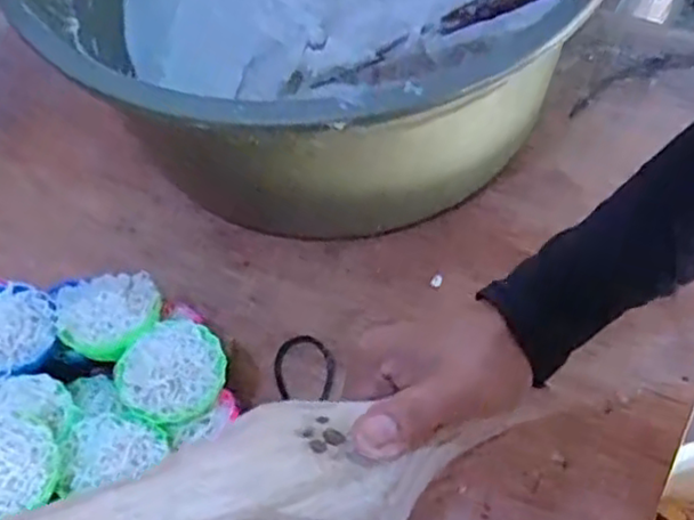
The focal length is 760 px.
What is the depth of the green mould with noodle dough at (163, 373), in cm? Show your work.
Endpoints: (113, 373), (226, 373)
Physical size ≈ 6.6 cm
Apparent size = 226 - 113 = 113 px
Depth = focal length × physical size / apparent size = 760 × 6.6 / 113 = 44.4 cm
